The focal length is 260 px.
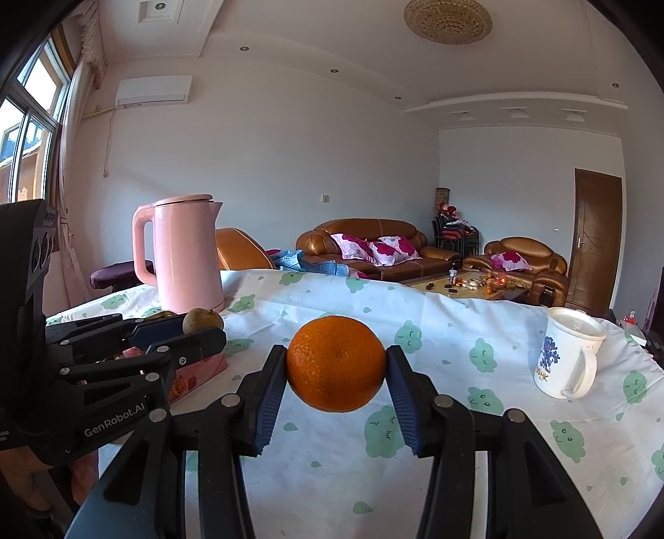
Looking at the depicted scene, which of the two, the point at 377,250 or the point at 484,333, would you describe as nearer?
the point at 484,333

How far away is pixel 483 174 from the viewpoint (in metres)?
3.499

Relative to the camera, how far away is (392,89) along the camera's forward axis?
2.777 metres

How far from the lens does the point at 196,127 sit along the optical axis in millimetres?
1903

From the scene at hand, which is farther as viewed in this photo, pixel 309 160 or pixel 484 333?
pixel 309 160

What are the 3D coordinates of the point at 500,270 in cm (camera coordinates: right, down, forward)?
(204.4, -19.2, 267.0)

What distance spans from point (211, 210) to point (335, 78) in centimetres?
336.6

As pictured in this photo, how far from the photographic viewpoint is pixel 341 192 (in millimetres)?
3096

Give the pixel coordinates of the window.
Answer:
(29,124)

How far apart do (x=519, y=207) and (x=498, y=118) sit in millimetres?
1502

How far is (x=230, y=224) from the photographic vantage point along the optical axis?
2.397m

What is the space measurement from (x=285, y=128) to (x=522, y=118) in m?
3.550

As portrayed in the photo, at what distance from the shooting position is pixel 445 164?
406.0cm

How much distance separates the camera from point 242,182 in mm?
2369

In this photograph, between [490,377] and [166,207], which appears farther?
[166,207]

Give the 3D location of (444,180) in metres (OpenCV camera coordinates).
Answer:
(2.031, -1.944, 4.138)

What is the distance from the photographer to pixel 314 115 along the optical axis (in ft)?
8.550

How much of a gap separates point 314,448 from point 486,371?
24.4 centimetres
